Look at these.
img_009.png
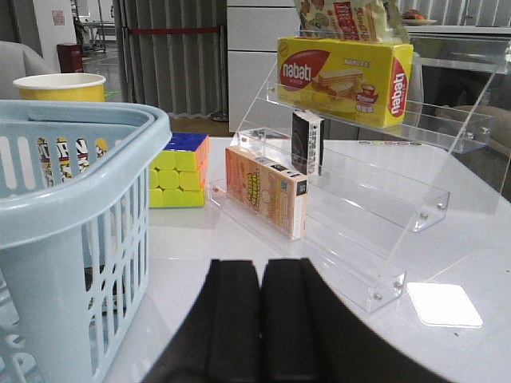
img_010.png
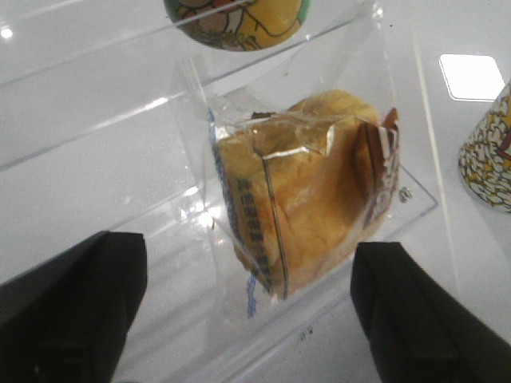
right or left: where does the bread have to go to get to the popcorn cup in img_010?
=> right
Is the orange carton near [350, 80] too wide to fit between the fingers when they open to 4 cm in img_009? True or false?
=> true
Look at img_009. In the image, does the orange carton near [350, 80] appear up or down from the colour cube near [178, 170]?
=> up
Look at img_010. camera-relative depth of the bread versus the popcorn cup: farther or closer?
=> closer
